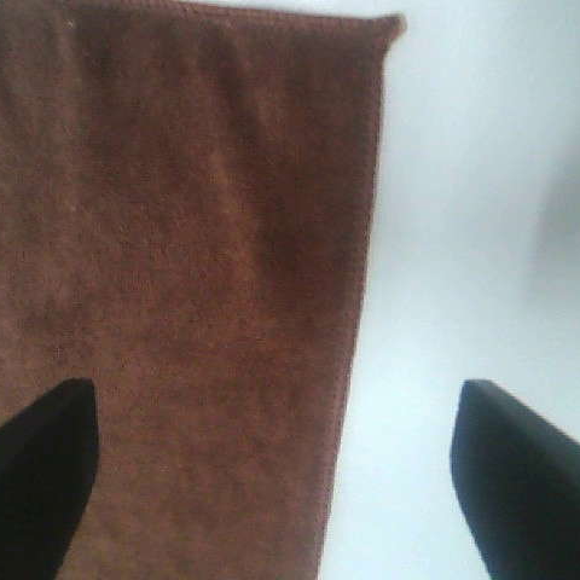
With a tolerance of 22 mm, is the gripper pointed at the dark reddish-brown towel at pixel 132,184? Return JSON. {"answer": false}
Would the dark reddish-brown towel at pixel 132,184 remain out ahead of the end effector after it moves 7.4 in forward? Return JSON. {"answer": false}
